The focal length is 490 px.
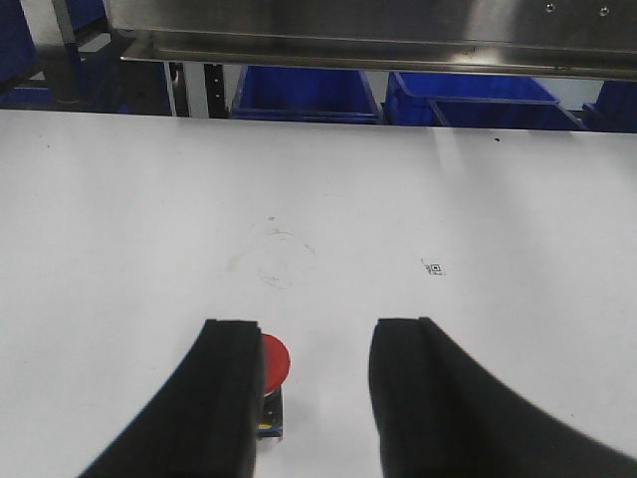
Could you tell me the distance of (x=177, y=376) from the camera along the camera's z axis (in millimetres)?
90

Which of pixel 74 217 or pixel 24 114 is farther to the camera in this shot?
pixel 24 114

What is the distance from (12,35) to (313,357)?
0.730 metres

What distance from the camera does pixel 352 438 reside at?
1.081ft

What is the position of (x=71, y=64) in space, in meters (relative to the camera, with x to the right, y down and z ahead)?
(-0.319, -0.205, 0.642)

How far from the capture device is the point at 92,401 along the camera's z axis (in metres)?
0.336

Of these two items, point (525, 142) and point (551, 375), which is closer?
point (551, 375)

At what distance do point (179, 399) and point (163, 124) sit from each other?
0.540 m

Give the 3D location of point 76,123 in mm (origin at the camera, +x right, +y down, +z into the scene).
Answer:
(-277, -114, 569)

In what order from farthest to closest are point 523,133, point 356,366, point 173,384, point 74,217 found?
point 523,133 → point 74,217 → point 356,366 → point 173,384

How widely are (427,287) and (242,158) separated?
0.247m

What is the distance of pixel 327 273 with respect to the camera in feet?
1.423

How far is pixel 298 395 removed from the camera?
0.349 metres

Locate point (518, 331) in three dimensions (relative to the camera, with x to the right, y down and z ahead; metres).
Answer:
(0.162, 0.088, 0.403)

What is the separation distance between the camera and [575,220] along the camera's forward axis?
1.668ft

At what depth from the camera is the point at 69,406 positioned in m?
0.332

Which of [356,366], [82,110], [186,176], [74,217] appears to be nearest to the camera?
[356,366]

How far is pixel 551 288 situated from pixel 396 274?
137 millimetres

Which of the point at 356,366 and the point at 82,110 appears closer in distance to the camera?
the point at 356,366

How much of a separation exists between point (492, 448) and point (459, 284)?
15.06 inches

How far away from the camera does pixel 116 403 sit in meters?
0.336

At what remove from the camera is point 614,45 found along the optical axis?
53.1 centimetres

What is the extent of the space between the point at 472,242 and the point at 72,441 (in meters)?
0.363
